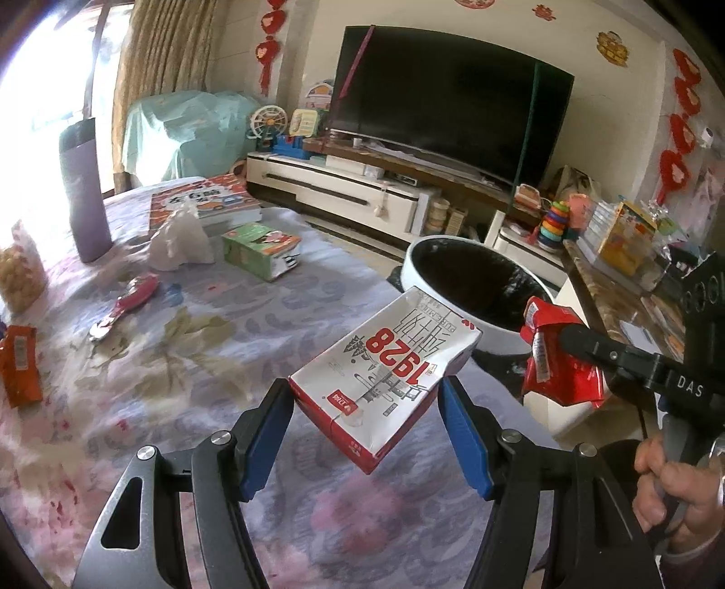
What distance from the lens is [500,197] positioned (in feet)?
3.594

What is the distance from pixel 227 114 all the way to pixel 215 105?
15.0 cm

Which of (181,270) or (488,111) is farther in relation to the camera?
(488,111)

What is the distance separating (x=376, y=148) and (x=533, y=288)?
1241 mm

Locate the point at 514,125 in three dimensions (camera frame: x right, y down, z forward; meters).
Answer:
(0.667, -0.848, 0.972)

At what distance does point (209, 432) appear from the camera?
0.474ft

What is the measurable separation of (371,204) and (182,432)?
1.309 m

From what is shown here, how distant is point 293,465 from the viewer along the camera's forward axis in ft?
0.473

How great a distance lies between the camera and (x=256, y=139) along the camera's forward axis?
143.6 cm

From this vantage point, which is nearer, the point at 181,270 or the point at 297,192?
the point at 181,270

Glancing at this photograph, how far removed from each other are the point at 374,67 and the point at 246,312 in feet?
4.785

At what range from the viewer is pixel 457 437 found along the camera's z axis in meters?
0.087

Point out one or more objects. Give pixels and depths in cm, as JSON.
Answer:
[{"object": "white-and-red milk carton", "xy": [385, 372], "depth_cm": 10.8}, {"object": "floral tablecloth", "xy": [181, 363], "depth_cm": 17.4}, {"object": "trash bin", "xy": [483, 278], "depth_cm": 38.5}]

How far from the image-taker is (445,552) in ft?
0.366

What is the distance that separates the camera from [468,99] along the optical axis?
3.220 feet

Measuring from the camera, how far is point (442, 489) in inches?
5.62

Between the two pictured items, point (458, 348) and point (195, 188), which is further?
point (195, 188)

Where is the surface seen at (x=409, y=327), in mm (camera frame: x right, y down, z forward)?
(18, 6, 124)
